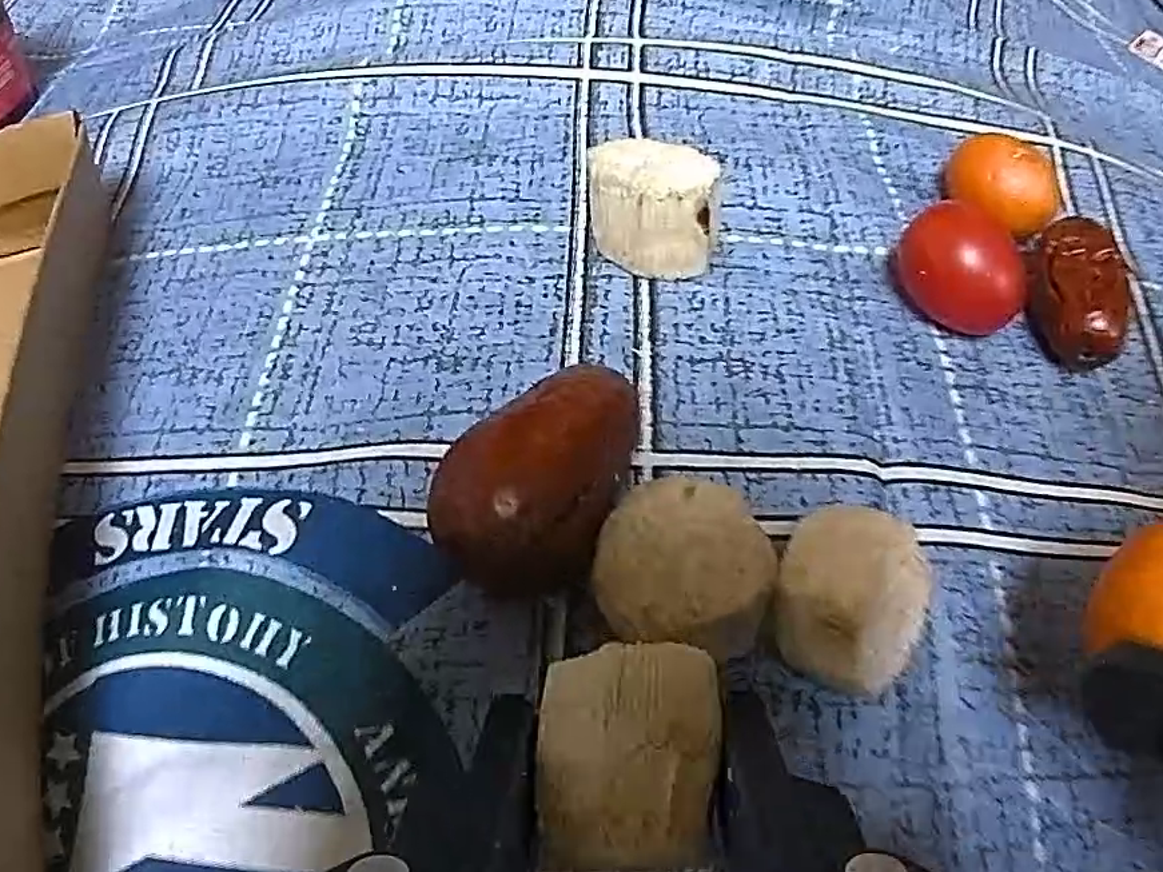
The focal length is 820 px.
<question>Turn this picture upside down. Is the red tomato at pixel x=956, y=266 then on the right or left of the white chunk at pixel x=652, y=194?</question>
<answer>left</answer>
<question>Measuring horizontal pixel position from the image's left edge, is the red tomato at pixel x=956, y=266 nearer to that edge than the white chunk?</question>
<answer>no</answer>
